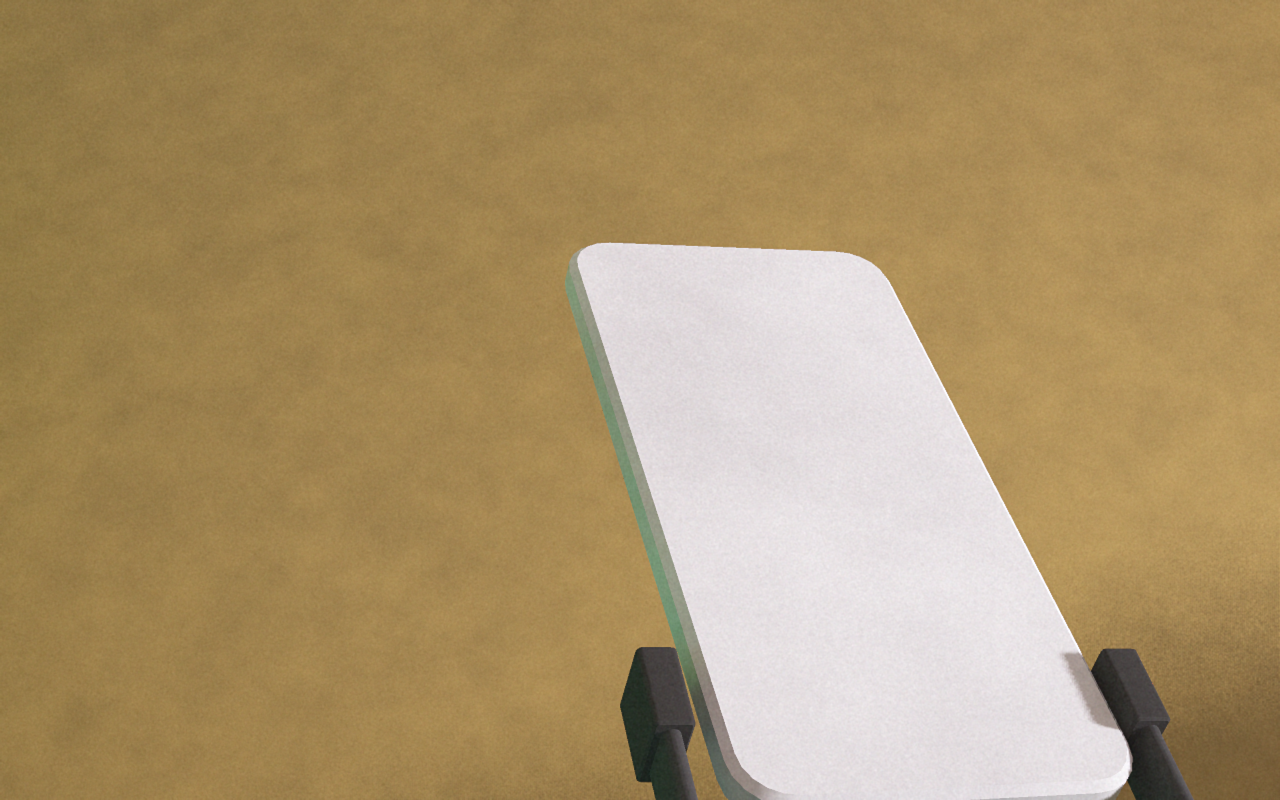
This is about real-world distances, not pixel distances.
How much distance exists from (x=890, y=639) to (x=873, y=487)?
4.0 cm

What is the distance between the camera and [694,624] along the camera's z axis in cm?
32.5

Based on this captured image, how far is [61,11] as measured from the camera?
2.06 m

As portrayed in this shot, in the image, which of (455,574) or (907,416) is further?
(455,574)

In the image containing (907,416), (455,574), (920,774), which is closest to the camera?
(920,774)

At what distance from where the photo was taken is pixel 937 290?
1794mm

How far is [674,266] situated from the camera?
0.41 metres

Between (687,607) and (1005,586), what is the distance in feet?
0.20

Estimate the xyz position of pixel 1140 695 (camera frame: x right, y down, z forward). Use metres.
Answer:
(0.086, 0.051, 0.328)

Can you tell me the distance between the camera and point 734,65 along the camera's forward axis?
199.0cm

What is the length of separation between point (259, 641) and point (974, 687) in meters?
1.31

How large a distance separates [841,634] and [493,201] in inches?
61.95

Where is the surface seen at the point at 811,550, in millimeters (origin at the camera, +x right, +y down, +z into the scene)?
(31, 27, 346)

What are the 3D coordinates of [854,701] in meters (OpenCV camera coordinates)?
(0.036, 0.050, 0.318)

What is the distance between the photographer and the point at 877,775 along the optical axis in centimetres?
30.7

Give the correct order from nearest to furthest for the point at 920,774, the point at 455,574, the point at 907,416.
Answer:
the point at 920,774
the point at 907,416
the point at 455,574

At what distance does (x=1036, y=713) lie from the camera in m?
0.33

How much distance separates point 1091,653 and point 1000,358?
312mm

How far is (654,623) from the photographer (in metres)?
1.58

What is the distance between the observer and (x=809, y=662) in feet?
1.06

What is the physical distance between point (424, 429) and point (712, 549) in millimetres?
1379
